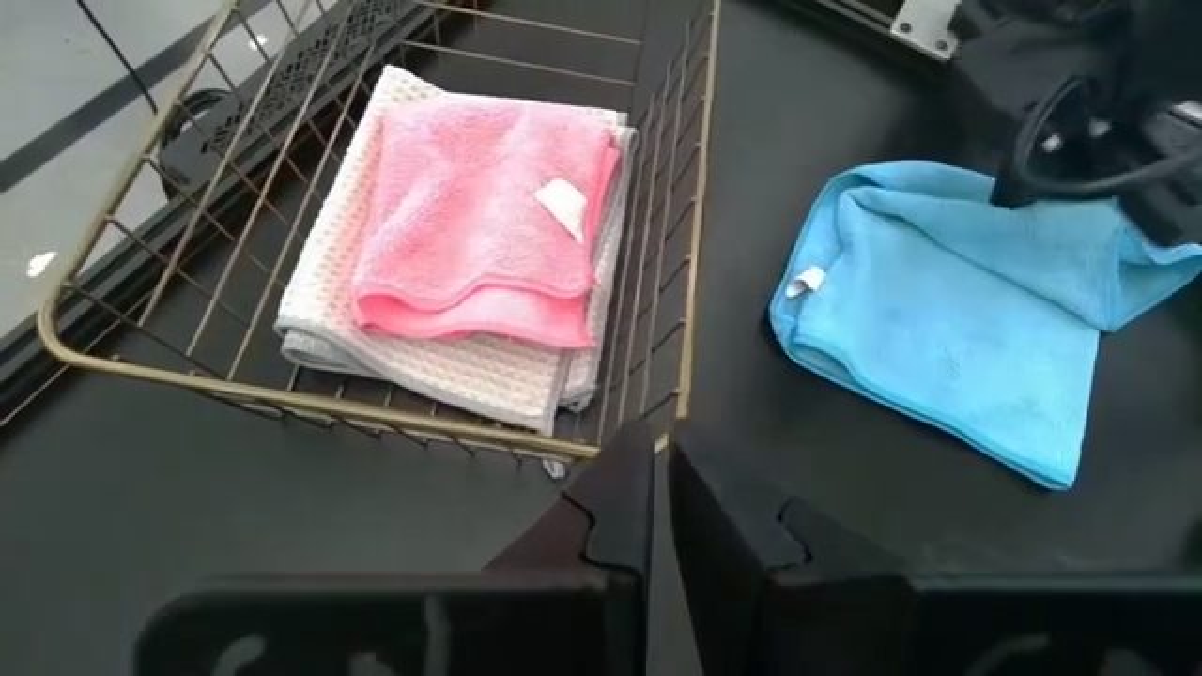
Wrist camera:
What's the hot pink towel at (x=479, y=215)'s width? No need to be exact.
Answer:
About 12 cm across.
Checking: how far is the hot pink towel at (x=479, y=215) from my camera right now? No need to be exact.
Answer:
I'd say 33 cm.
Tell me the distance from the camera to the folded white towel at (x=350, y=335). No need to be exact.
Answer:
Roughly 31 cm from the viewpoint.
